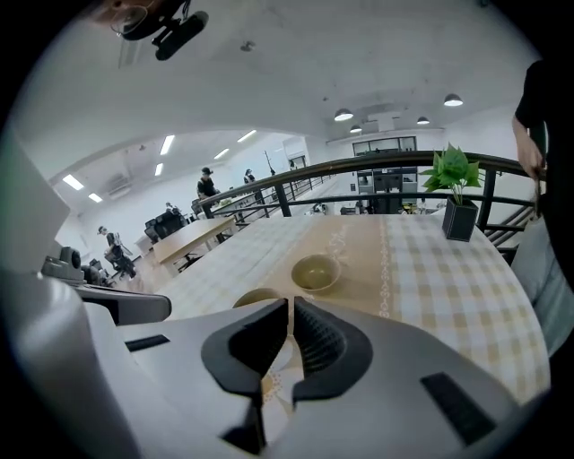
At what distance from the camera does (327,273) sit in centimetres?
32.8

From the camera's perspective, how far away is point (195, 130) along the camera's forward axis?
1.58 meters

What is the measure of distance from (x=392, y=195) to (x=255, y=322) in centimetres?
88.5

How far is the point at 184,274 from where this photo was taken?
1.686 feet

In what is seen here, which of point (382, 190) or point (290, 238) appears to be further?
point (382, 190)

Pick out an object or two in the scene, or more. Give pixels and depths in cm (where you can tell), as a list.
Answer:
- railing (378, 163): 60.0 cm
- potted plant (456, 193)

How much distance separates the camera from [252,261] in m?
0.49

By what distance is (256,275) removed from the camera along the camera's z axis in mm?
412

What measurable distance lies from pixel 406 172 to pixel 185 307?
23.371 ft

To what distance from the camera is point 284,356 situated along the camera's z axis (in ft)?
0.62

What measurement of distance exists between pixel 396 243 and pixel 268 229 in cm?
58.2

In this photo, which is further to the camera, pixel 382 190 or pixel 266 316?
pixel 382 190

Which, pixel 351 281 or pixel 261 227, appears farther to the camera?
pixel 261 227

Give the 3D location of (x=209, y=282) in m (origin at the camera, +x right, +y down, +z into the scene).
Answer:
(-0.300, 0.187, 0.428)

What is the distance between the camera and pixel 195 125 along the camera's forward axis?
5.020 ft

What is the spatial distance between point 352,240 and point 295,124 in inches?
166.69

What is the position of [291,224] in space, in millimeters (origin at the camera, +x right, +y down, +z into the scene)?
(-7, -35, 707)

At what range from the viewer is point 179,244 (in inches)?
39.55
